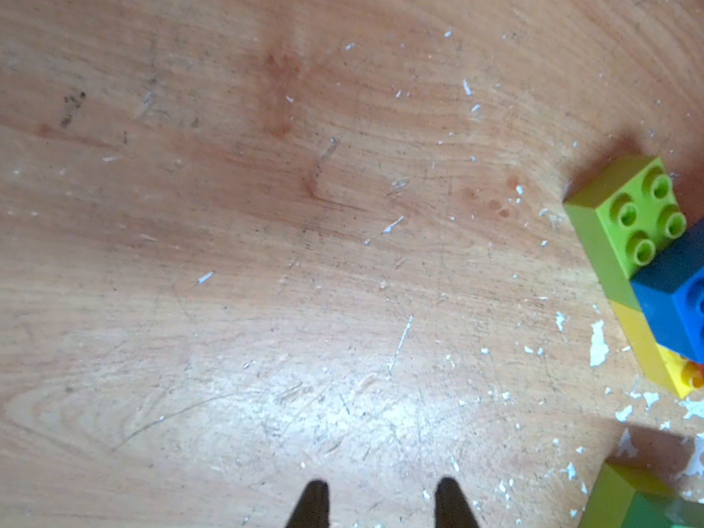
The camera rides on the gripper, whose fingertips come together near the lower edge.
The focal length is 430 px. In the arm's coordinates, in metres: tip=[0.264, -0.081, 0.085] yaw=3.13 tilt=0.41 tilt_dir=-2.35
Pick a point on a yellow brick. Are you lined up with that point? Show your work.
Yellow brick: pixel (661, 357)
Where the gripper would land: (326, 369)
Gap right in the picture ~ 0.137 m
Gap up in the picture ~ -0.005 m (measured parallel to the ground, though from here the point appears above the landing spot)
Picture right, in the arm's axes = (cos(yaw), sin(yaw)) = (cos(3.13), sin(3.13)) = (-1.000, 0.012)
Picture up, in the arm's axes = (-sin(yaw), cos(yaw)) = (-0.012, -1.000)
Move = gap right * picture right + gap up * picture up = 0.137 * (-1.000, 0.012) + (-0.005) * (-0.012, -1.000) = (-0.137, 0.007) m
Target = tip + move = (0.264, -0.081) + (-0.137, 0.007) = (0.127, -0.074) m
Length of the move = sqrt((-0.137)**2 + 0.007**2) = 0.137 m
Lined up (within 0.02 m)? 0.137 >= 0.02, so no
